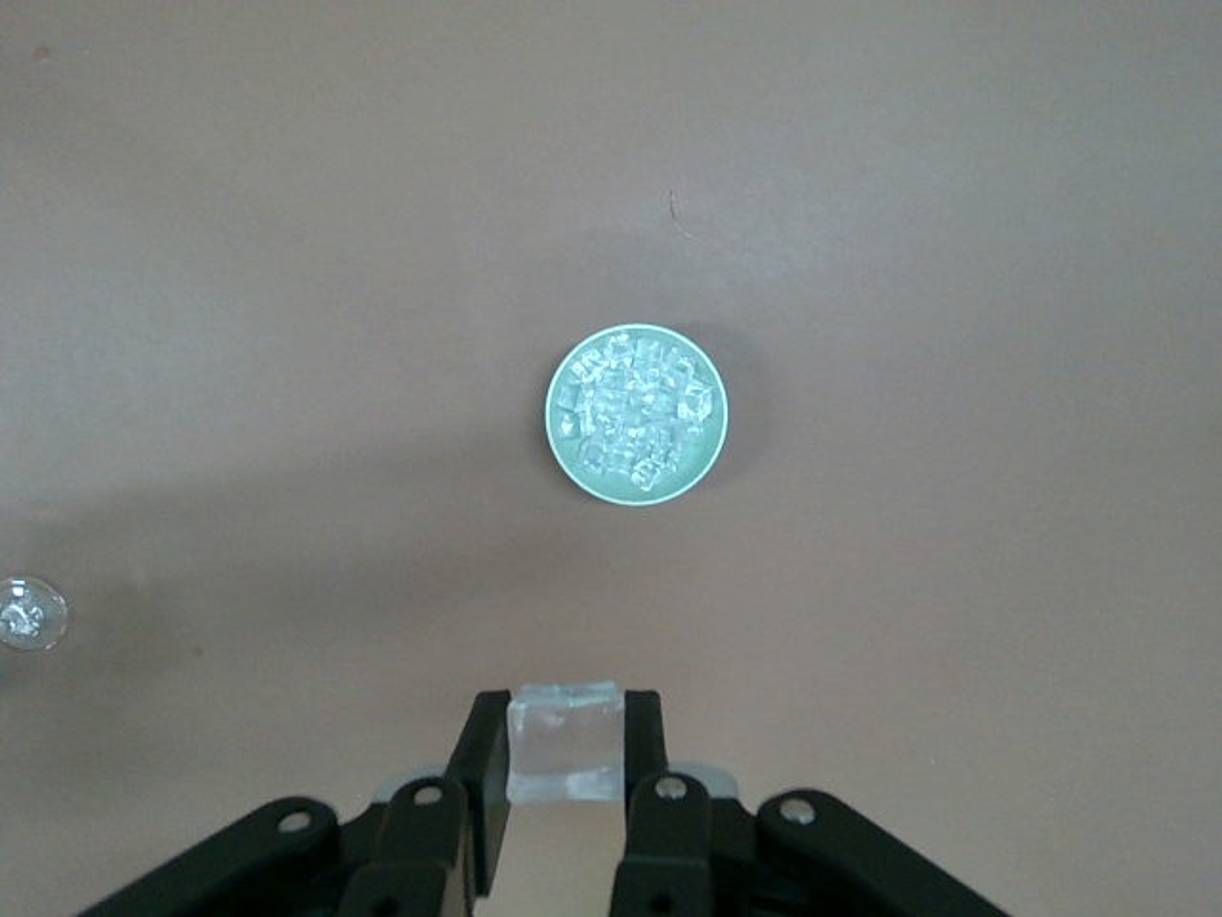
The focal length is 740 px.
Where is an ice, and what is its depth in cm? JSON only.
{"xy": [566, 726], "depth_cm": 15.1}
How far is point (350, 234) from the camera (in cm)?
57.4
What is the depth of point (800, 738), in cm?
64.8
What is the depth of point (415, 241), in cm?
57.5
